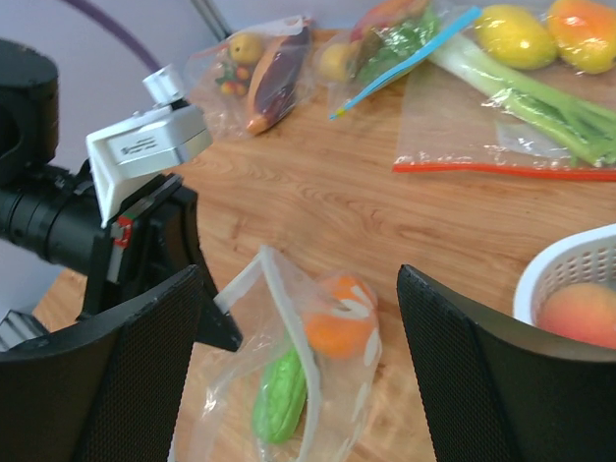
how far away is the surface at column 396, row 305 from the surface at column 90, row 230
roughly 0.313 meters
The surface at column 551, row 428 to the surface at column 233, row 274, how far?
roughly 0.491 meters
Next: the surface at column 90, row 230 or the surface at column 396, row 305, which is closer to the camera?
the surface at column 90, row 230
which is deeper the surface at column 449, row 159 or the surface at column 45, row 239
the surface at column 449, row 159
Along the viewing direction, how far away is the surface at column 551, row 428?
roughly 0.063 meters
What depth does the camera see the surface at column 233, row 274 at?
roughly 0.531 meters
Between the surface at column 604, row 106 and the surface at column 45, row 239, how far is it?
roughly 0.544 meters
